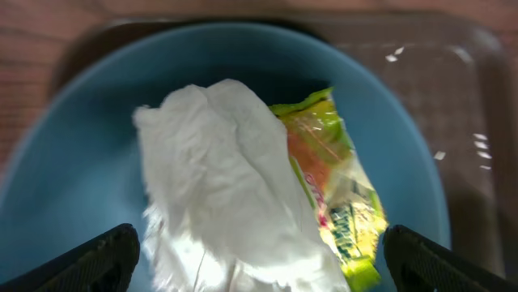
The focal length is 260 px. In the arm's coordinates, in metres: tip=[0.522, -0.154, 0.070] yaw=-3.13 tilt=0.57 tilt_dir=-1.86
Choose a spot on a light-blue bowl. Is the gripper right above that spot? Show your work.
Light-blue bowl: pixel (73, 194)
Where the gripper would land: (252, 231)
Gap right in the picture ≈ -0.082 m
Gap up in the picture ≈ 0.012 m
Picture right, in the arm's axes = (cos(yaw), sin(yaw)) = (cos(-3.13), sin(-3.13)) = (-1.000, -0.012)
Picture up, in the arm's axes = (-sin(yaw), cos(yaw)) = (0.012, -1.000)
Move = gap right · picture right + gap up · picture up = -0.082 · (-1.000, -0.012) + 0.012 · (0.012, -1.000) = (0.082, -0.011) m
Target = tip + move = (0.522, -0.154) + (0.082, -0.011) = (0.604, -0.165) m
Distance to move = √(0.082² + (-0.011)²) = 0.083 m
Lined up (within 0.02 m)? 0.083 ≥ 0.02, so no
